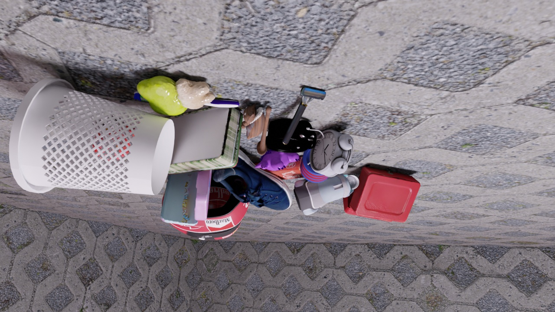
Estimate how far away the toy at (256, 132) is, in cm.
73.3
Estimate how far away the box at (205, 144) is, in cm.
77.1
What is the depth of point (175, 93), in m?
0.636
